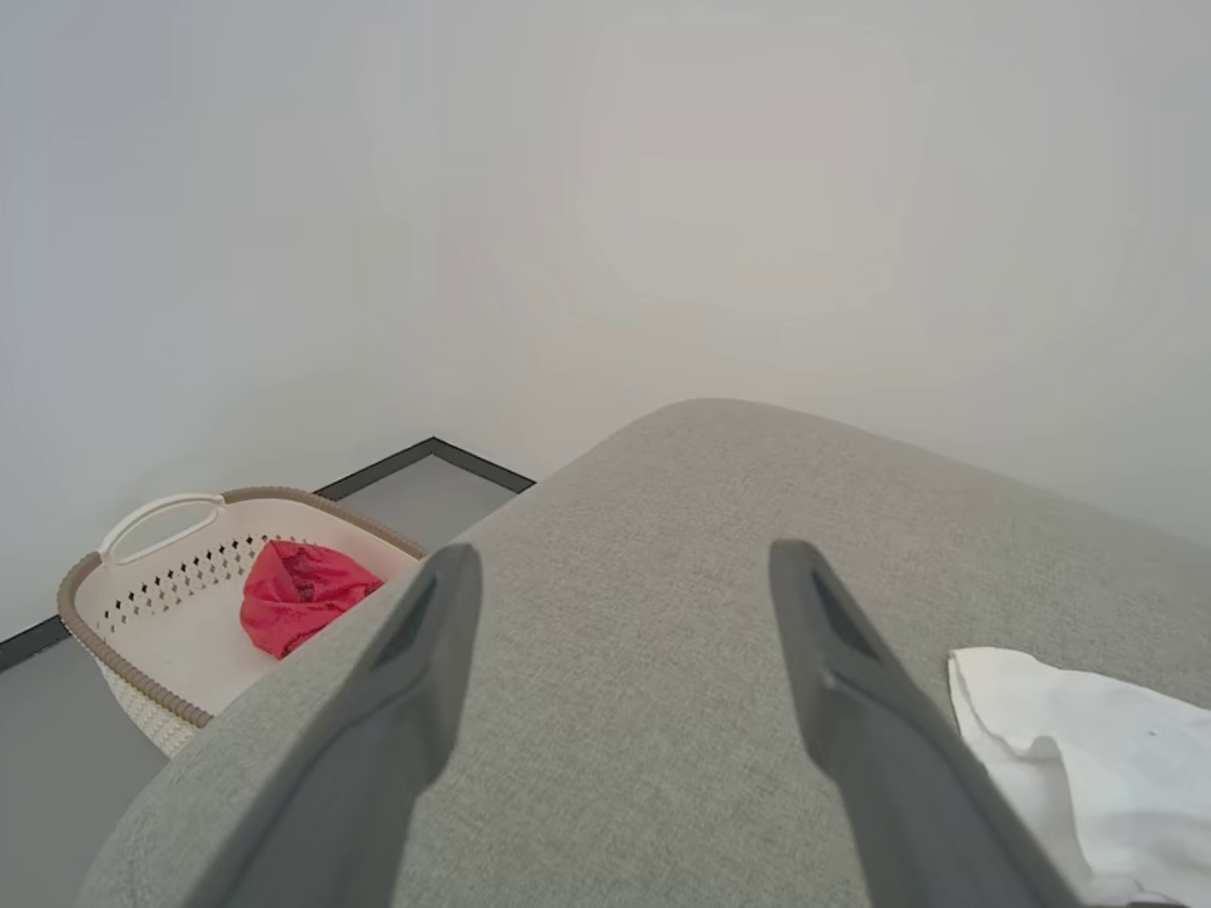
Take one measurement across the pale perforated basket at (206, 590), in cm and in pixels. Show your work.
Physical size: about 24.3 cm
Edge pixels: (102, 673), (322, 499)
Size in pixels = sqrt((322 - 102)^2 + (673 - 499)^2) = 280 px
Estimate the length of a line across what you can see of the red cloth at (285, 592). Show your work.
Physical size: about 10.1 cm
Edge pixels: (242, 624), (340, 553)
Size in pixels = sqrt((340 - 242)^2 + (624 - 553)^2) = 121 px
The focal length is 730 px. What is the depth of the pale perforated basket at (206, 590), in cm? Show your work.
Depth = focal length * physical size / size in pixels = 730 * 24.3 / 280 = 63.4 cm
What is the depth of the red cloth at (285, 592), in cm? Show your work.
Depth = focal length * physical size / size in pixels = 730 * 10.1 / 121 = 60.9 cm
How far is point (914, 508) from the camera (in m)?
0.423
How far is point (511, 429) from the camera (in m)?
1.067
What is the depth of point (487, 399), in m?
1.066
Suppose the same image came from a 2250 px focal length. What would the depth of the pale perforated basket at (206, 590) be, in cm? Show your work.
Depth = focal length * physical size / size in pixels = 2250 * 24.3 / 280 = 195.3 cm
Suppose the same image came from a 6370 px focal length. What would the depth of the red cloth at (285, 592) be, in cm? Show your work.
Depth = focal length * physical size / size in pixels = 6370 * 10.1 / 121 = 531.7 cm
